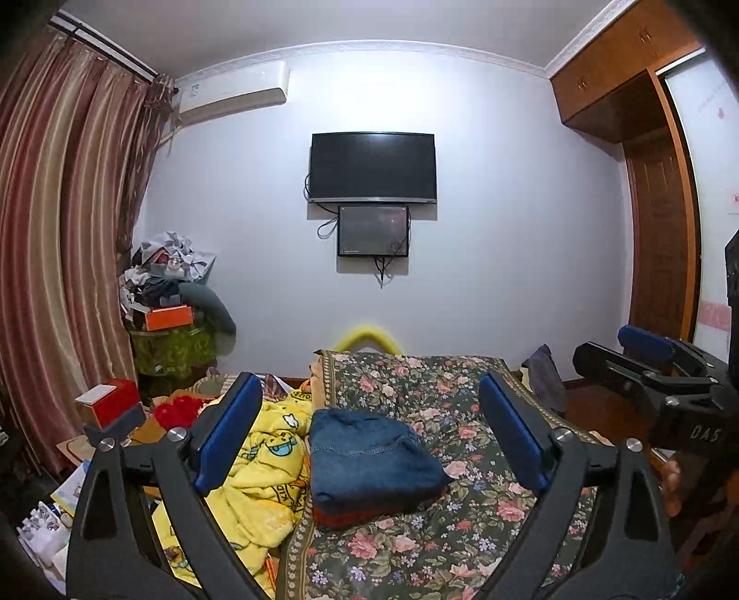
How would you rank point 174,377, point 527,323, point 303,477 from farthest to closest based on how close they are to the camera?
point 527,323
point 174,377
point 303,477

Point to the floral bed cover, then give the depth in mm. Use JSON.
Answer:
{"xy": [462, 522], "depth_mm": 328}

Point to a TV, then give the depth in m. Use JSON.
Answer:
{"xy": [373, 166], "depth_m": 1.497}

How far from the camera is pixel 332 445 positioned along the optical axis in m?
0.507

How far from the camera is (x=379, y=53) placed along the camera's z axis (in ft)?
4.704

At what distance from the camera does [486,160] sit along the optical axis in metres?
1.544

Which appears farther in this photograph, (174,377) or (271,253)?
(271,253)

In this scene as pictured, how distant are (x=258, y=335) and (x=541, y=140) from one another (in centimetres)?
236.9

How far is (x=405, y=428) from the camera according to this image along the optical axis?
0.555 meters

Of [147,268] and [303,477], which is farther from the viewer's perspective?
[147,268]

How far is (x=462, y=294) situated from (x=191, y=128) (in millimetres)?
2270

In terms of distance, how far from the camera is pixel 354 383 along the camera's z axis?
79.6 centimetres

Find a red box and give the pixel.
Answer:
(116, 402)

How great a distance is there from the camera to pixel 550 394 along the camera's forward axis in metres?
1.431

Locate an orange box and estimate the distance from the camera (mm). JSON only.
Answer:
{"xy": [169, 318], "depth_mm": 1200}

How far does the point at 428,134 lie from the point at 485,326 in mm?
1239

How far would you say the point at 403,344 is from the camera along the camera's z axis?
171.2 centimetres

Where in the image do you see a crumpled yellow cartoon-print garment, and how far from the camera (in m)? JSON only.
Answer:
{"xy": [263, 480], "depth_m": 0.427}

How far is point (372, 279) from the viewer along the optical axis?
165.9cm

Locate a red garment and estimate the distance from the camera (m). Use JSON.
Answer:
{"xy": [351, 516], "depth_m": 0.385}

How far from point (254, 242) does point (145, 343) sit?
920mm

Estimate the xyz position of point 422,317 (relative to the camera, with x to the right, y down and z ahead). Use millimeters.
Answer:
(316, 120, 1687)

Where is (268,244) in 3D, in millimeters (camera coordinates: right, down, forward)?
(-618, -323, 1635)
